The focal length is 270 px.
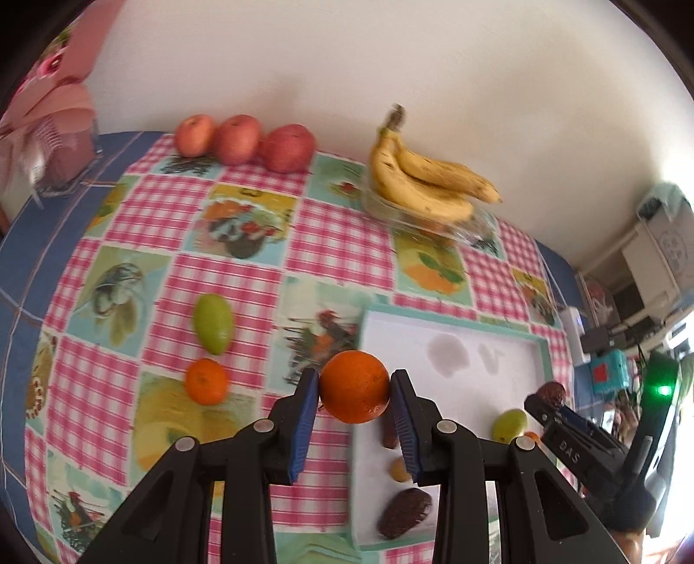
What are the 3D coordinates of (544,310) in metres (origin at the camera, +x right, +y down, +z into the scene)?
(0.348, 0.009, 0.389)

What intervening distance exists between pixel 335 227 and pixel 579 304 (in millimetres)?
611

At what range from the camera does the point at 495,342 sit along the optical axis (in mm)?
317

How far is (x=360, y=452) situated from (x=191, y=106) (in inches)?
21.80

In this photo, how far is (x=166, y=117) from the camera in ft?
0.984

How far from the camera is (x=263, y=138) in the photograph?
31.4 cm

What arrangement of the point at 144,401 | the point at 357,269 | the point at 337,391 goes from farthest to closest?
the point at 357,269
the point at 144,401
the point at 337,391

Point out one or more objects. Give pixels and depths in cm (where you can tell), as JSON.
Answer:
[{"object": "white tray", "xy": [486, 360], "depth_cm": 30.0}, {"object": "small tangerine", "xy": [207, 382], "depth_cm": 17.8}, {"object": "pink bouquet", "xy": [52, 117]}, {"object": "green mango", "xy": [213, 323], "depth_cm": 19.9}]

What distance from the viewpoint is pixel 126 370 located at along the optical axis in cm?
17.7

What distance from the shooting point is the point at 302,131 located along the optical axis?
1.014ft

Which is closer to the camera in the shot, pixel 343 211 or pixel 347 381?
pixel 347 381

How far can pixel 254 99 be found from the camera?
0.307 meters

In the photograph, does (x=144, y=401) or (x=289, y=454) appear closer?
(x=289, y=454)

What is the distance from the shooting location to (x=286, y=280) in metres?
0.267

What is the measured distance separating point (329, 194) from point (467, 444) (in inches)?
13.92

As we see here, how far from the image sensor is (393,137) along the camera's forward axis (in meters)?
0.279

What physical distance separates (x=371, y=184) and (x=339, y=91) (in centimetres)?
17.8

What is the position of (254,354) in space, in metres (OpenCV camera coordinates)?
(-0.088, 0.044, 0.229)
